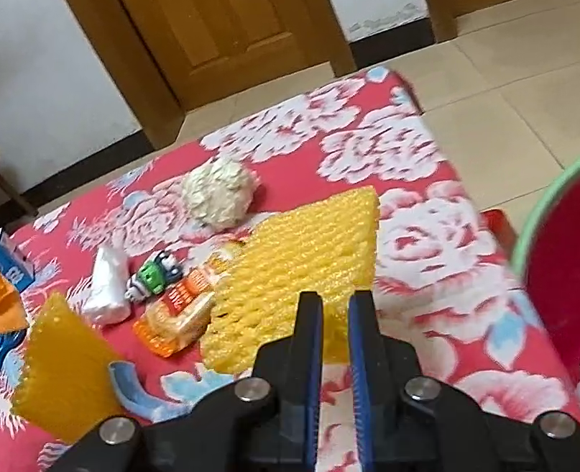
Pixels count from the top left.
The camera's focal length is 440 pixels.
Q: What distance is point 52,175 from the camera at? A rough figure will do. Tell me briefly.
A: The picture puts point 52,175 at a depth of 2.1 m.
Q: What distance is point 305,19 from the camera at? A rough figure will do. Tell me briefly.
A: The picture puts point 305,19 at a depth of 1.7 m.
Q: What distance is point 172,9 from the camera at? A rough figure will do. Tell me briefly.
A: The picture puts point 172,9 at a depth of 1.8 m.
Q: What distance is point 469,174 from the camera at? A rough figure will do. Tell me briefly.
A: The picture puts point 469,174 at a depth of 1.1 m.
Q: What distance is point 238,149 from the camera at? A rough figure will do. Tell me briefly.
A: The picture puts point 238,149 at a depth of 0.4 m.
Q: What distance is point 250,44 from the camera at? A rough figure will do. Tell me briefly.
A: The picture puts point 250,44 at a depth of 1.9 m.
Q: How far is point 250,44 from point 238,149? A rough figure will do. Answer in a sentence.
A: The real-world distance between point 250,44 and point 238,149 is approximately 1.6 m.
